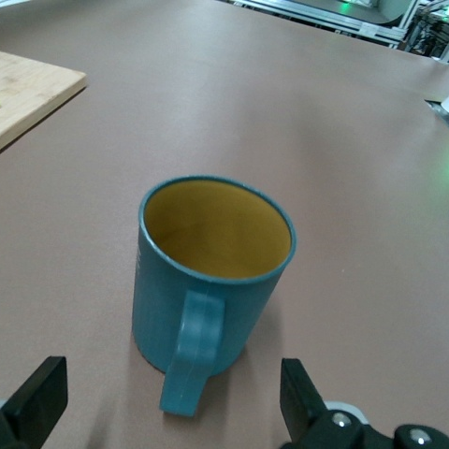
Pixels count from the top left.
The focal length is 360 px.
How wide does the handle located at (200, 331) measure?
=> 0.7 in
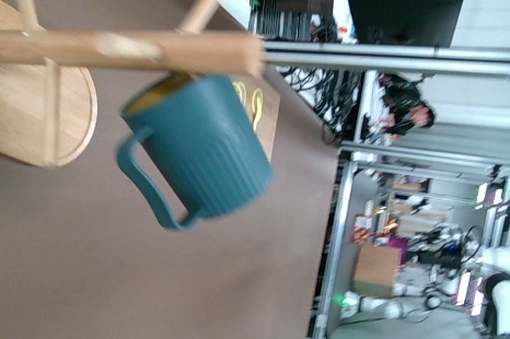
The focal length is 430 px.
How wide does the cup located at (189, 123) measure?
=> 3.6 in
